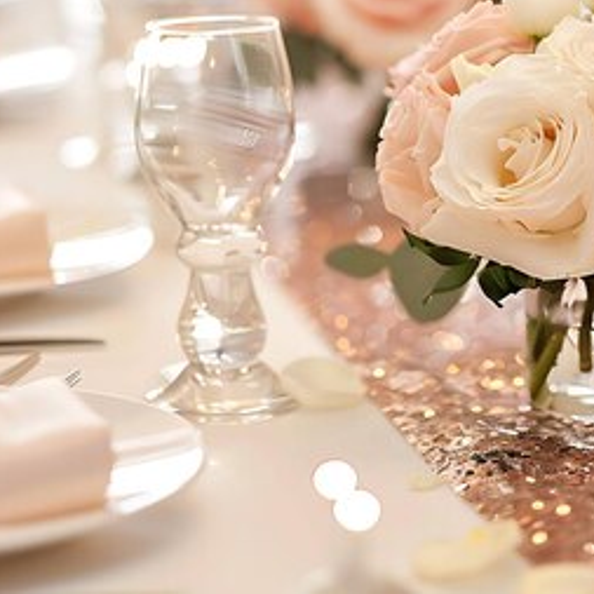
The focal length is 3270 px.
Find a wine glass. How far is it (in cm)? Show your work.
Pixel: (219, 196)
Endpoints: (210, 17), (233, 421)
Span in the image = √((233 - 210)² + (421 - 17)²) = 405 px
True span ≈ 18.4 cm
Depth = focal length × true span / span in the image = 3270 × 18.4 / 405 = 148.6 cm
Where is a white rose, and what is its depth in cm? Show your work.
Pixel: (529, 170)
Endpoints: (510, 264), (550, 59)
Span in the image = √((550 - 510)² + (264 - 59)²) = 209 px
True span ≈ 9.0 cm
Depth = focal length × true span / span in the image = 3270 × 9.0 / 209 = 140.8 cm
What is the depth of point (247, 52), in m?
1.478
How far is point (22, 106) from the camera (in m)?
2.336
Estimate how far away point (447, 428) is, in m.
1.487
